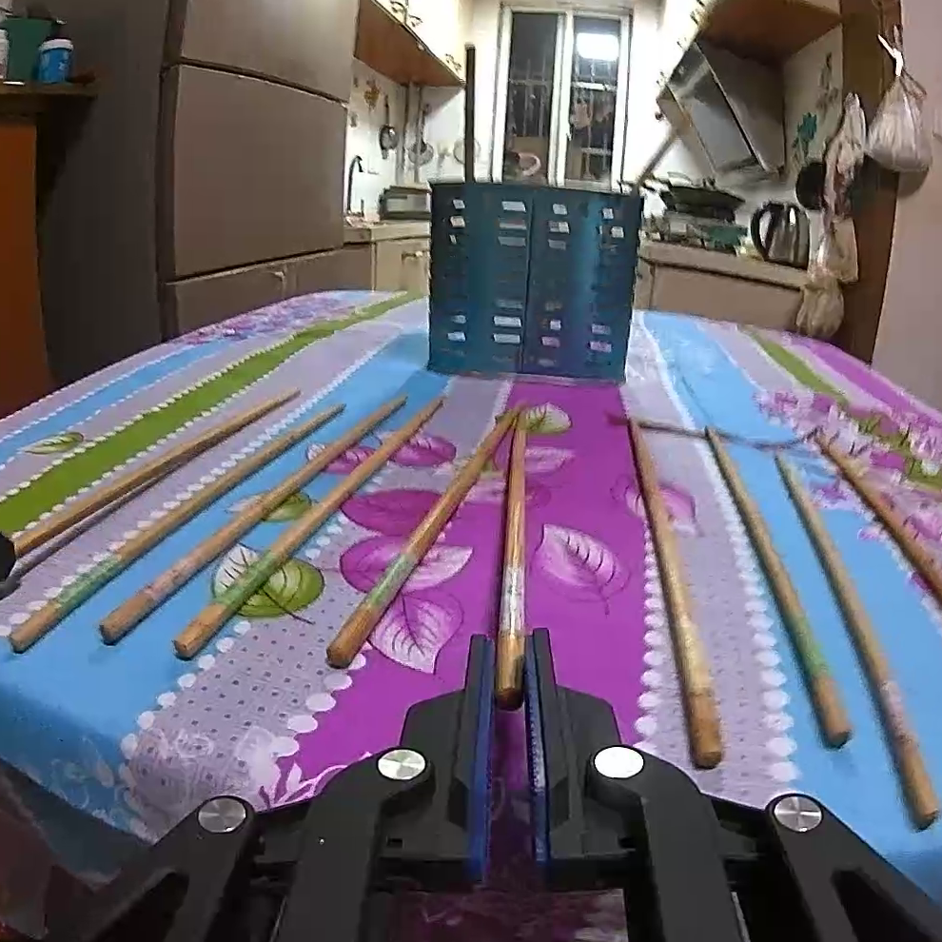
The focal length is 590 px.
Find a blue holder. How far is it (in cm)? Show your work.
Position in the image: (537, 284)
Edge pixels: (430, 275), (635, 285)
Size in the image = √((635 − 430)² + (285 − 275)²) = 205 px
Physical size ≈ 14.4 cm
Distance = focal length × physical size / size in the image = 590 × 14.4 / 205 = 41.4 cm
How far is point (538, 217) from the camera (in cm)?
35.8
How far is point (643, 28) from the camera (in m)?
2.56
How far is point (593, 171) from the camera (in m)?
3.15
